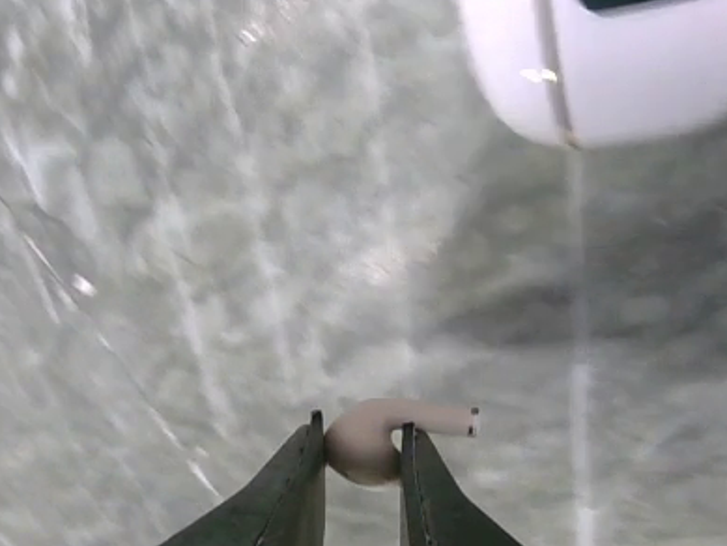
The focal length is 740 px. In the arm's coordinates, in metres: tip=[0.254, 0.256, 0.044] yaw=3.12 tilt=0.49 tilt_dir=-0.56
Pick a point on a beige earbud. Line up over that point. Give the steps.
Beige earbud: pixel (359, 445)
Spot straight below the gripper: (371, 430)
Offset right in the picture ≈ -0.002 m
Offset up in the picture ≈ -0.003 m
Picture right, in the arm's axes = (cos(yaw), sin(yaw)) = (cos(3.12), sin(3.12)) = (-1.000, 0.022)
Picture up, in the arm's axes = (-sin(yaw), cos(yaw)) = (-0.022, -1.000)
Move = offset right × picture right + offset up × picture up = -0.002 × (-1.000, 0.022) + (-0.003) × (-0.022, -1.000) = (0.002, 0.003) m
New position = tip + move = (0.254, 0.256) + (0.002, 0.003) = (0.256, 0.259) m
Length of the move = √(0.002² + 0.003²) = 0.004 m
Lined up before moving (within 0.02 m)? 0.004 < 0.02, so yes
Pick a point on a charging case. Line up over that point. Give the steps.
Charging case: pixel (625, 25)
Spot straight below the gripper: (371, 430)
Offset right in the picture ≈ 0.036 m
Offset up in the picture ≈ 0.080 m
Picture right, in the arm's axes = (cos(yaw), sin(yaw)) = (cos(3.12), sin(3.12)) = (-1.000, 0.022)
Picture up, in the arm's axes = (-sin(yaw), cos(yaw)) = (-0.022, -1.000)
Move = offset right × picture right + offset up × picture up = 0.036 × (-1.000, 0.022) + 0.080 × (-0.022, -1.000) = (-0.038, -0.079) m
New position = tip + move = (0.254, 0.256) + (-0.038, -0.079) = (0.216, 0.177) m
Length of the move = √((-0.038)² + (-0.079)²) = 0.088 m
Lined up before moving (within 0.02 m)? 0.088 ≥ 0.02, so no
